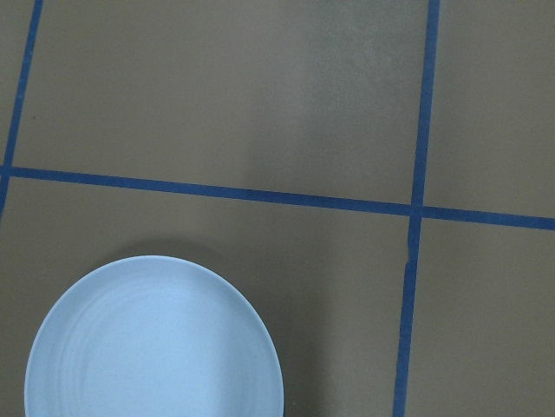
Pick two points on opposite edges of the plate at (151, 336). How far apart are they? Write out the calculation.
Actual span ≈ 20.9 cm
Edges: (36, 336), (269, 336)
Span in the image = 269 − 36 = 233 px
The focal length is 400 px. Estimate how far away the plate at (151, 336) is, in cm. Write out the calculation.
Depth = focal length × actual span ÷ span in the image = 400 × 20.9 ÷ 233 = 35.9 cm
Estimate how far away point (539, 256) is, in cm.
34.1
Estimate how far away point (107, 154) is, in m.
0.39
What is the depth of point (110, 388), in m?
0.36
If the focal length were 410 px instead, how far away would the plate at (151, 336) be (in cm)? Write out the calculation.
Depth = focal length × actual span ÷ span in the image = 410 × 20.9 ÷ 233 = 36.8 cm
